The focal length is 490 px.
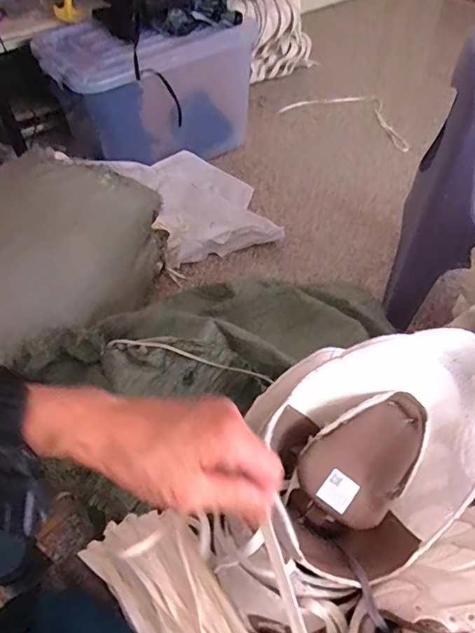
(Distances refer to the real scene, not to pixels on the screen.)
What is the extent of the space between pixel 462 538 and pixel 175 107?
121.5cm

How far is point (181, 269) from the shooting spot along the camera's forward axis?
1223 mm

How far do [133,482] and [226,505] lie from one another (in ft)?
0.20

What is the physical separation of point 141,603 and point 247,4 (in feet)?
5.70

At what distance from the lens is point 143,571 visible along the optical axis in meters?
0.41

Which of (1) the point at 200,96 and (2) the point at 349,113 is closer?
(1) the point at 200,96

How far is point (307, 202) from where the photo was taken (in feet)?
4.55

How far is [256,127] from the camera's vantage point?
1.66 m

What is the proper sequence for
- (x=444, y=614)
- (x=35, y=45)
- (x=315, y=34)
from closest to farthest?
(x=444, y=614)
(x=35, y=45)
(x=315, y=34)

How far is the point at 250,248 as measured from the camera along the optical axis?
4.129ft

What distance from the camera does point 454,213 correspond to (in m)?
0.87

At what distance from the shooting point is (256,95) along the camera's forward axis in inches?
68.63

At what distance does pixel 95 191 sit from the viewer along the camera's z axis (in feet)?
3.15

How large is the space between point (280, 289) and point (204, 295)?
15.8 centimetres

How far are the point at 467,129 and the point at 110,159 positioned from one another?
0.87 meters

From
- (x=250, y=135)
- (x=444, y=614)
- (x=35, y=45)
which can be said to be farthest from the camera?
(x=250, y=135)

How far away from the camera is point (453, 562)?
364mm

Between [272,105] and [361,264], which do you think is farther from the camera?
[272,105]

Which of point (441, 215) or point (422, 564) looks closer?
point (422, 564)

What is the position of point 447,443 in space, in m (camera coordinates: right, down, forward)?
(0.162, 0.098, 0.378)

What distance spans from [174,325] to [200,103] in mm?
786

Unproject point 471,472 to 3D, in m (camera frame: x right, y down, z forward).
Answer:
(0.173, 0.116, 0.363)

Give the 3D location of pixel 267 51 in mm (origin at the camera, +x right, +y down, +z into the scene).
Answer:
(102, -911, 1682)
